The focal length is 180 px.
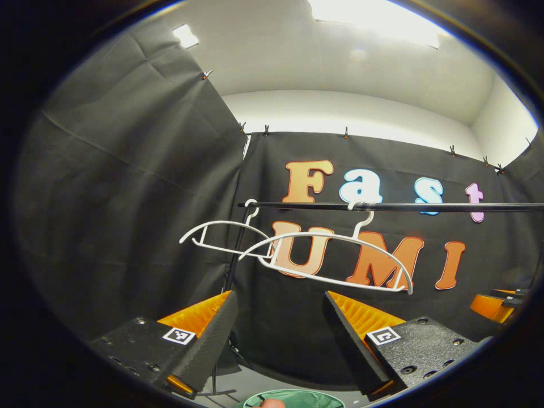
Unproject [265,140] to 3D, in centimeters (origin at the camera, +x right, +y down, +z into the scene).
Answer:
(-5.1, -51.9, 122.7)

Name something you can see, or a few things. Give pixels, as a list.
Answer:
- black rail [431, 207]
- hamper [312, 398]

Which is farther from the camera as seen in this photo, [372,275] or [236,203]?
[236,203]

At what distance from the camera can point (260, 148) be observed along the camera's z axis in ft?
3.965

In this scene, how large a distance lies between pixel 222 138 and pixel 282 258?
838mm

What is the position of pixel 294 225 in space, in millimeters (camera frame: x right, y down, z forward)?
(114, 127, 916)

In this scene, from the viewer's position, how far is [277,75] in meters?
1.757

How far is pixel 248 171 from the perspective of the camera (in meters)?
1.152

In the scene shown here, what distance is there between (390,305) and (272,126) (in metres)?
1.527

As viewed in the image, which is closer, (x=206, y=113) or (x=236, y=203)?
(x=206, y=113)

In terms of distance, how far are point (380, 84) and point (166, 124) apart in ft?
7.759

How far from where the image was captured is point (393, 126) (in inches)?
58.27

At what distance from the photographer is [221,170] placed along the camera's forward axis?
101.9 cm

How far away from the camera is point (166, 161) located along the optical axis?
61.9cm

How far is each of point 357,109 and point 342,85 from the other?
1.624ft

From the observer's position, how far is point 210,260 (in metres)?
0.926

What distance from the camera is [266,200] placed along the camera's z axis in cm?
101.5

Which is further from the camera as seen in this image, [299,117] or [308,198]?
[299,117]
